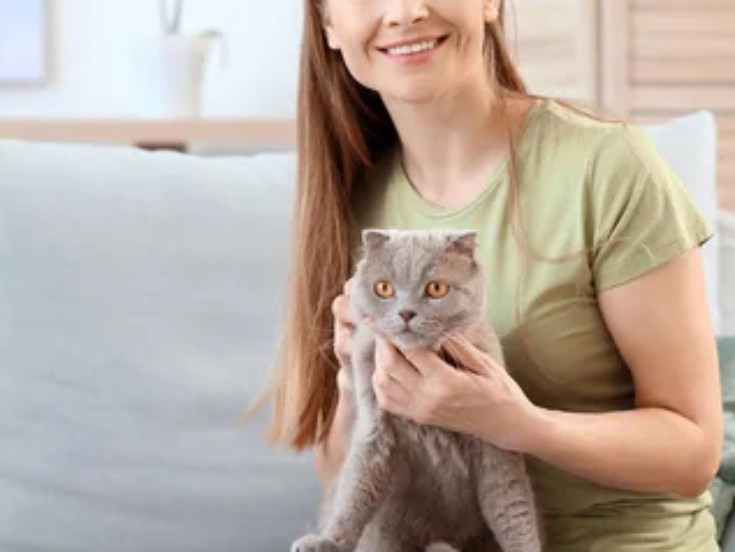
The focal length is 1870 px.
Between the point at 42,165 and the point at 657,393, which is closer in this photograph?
the point at 657,393

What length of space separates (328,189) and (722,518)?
59 centimetres

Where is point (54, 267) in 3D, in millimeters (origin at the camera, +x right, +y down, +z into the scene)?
(-372, -10, 2234)

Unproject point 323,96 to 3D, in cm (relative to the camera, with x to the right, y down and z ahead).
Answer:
(-5, -18, 191)

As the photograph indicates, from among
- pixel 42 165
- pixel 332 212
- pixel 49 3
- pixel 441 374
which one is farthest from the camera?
pixel 49 3

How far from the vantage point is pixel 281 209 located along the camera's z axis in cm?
233

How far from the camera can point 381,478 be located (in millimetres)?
1675

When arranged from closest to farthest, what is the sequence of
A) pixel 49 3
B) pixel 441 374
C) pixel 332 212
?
pixel 441 374 < pixel 332 212 < pixel 49 3

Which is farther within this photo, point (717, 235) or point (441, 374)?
point (717, 235)

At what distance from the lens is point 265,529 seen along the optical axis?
2.23 m

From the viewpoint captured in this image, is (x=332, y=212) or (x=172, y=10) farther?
(x=172, y=10)

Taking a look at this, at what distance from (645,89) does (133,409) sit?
227 cm

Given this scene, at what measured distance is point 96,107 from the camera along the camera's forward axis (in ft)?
15.1

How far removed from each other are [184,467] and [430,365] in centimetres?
71

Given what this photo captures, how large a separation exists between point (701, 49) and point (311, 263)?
252 cm

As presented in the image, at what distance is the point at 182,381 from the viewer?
224 cm

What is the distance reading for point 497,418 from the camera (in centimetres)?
160

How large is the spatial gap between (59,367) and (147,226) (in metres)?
0.20

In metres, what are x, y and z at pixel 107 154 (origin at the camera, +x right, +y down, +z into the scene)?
(-0.32, -0.15, 2.33)

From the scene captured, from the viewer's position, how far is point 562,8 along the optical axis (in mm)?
4211

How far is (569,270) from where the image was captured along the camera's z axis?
1.73m

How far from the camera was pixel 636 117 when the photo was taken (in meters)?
4.25

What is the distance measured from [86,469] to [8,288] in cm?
23
